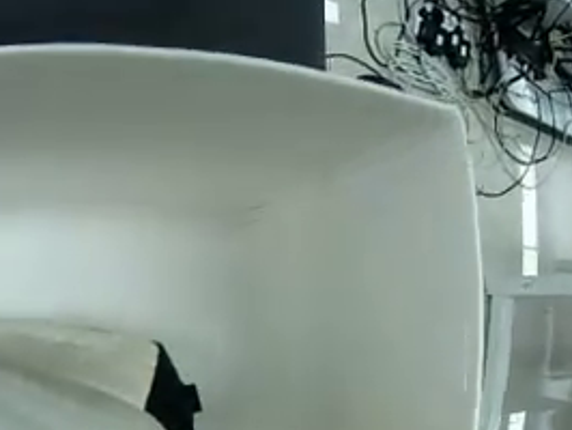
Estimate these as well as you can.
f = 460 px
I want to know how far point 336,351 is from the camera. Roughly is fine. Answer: Approx. 13 cm
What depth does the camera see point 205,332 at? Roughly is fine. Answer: Approx. 19 cm
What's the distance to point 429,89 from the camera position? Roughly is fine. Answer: Approx. 125 cm
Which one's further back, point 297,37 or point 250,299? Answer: Point 297,37
